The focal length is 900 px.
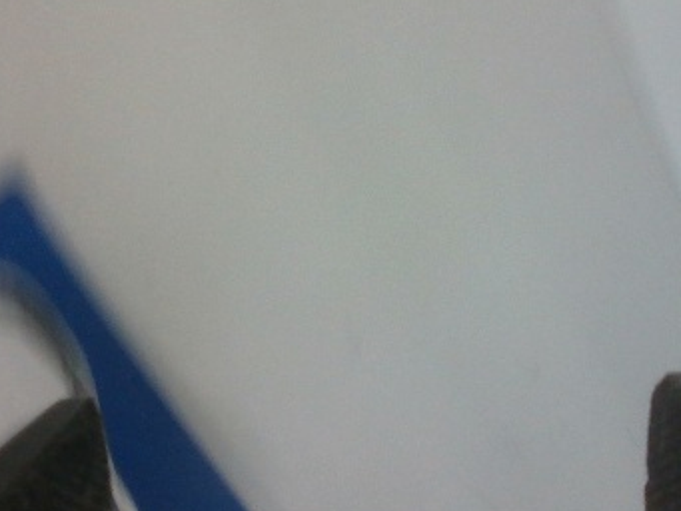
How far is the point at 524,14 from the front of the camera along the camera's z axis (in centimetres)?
44.6

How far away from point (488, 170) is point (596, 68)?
9.1 cm

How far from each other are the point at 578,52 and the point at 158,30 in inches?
9.15

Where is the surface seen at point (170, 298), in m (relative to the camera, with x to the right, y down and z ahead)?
(-0.067, 0.017, 0.359)

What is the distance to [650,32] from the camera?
46.8cm

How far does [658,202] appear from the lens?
1.683 feet

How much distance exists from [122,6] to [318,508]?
22.8cm

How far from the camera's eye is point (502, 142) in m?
0.447

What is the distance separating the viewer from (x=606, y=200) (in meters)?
0.490

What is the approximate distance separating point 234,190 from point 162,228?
1.31 inches

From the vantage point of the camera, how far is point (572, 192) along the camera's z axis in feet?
1.560

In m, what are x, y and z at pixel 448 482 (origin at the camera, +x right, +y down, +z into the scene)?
(0.053, 0.111, 0.446)

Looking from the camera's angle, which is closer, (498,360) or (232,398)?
(232,398)

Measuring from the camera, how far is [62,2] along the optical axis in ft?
1.056

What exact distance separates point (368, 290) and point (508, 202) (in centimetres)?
9.3

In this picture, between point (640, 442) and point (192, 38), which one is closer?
point (192, 38)

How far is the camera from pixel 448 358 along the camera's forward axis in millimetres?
440

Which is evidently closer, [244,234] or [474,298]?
[244,234]

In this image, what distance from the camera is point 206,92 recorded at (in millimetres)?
353

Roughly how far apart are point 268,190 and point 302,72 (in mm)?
52

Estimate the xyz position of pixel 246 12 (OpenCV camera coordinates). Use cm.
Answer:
(-3.7, -9.6, 35.7)

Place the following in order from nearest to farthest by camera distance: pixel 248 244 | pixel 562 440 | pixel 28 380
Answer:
1. pixel 28 380
2. pixel 248 244
3. pixel 562 440

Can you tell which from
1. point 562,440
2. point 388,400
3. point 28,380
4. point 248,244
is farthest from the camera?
point 562,440
